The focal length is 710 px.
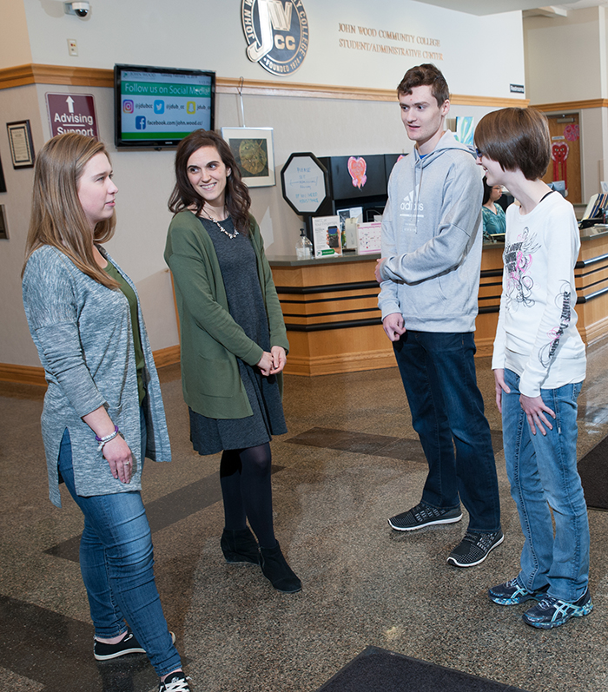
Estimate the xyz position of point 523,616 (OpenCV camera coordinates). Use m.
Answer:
(0.66, 0.81, 2.11)

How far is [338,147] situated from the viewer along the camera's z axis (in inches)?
327

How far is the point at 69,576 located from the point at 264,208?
5393 millimetres

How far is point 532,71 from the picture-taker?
14023mm

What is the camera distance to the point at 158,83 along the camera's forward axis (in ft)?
20.0

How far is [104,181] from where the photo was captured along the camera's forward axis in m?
1.82

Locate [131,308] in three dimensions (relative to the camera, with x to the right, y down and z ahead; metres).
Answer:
(-0.46, -0.10, 1.89)

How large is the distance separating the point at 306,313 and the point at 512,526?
3094mm

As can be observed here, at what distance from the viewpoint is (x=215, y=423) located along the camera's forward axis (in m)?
2.38

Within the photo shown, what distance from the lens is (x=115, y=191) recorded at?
1.82 m

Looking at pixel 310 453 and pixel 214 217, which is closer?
pixel 214 217

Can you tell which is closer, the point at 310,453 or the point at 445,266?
the point at 445,266

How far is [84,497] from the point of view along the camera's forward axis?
179 cm

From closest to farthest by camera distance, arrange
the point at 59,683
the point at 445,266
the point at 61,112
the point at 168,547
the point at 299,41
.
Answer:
the point at 59,683 < the point at 445,266 < the point at 168,547 < the point at 61,112 < the point at 299,41

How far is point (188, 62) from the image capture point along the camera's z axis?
21.2ft

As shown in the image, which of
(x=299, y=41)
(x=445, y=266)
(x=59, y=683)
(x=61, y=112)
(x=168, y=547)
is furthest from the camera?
(x=299, y=41)

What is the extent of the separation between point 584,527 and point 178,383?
419 cm

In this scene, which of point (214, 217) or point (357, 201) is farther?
point (357, 201)

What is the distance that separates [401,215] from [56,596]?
1.86 metres

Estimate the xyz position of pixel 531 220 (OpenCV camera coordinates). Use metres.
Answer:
(0.62, -0.34, 1.92)

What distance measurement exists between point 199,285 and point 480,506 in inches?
49.7

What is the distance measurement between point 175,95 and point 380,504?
15.1ft

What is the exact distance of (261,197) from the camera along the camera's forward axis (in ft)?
24.5
